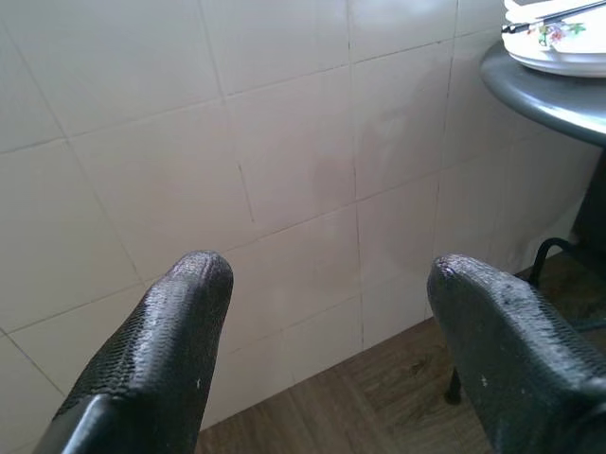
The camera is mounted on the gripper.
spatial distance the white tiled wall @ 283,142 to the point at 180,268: 509 mm
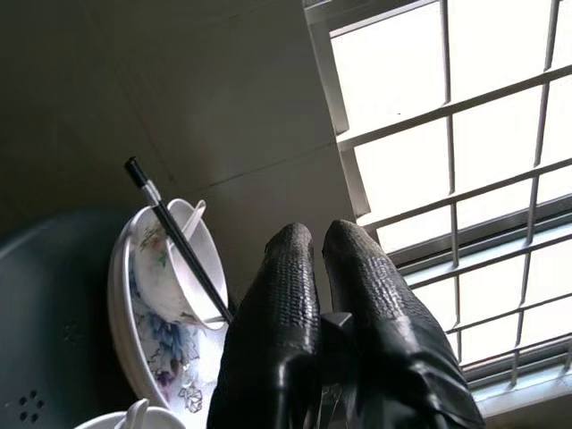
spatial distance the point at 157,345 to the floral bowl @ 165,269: 73 mm
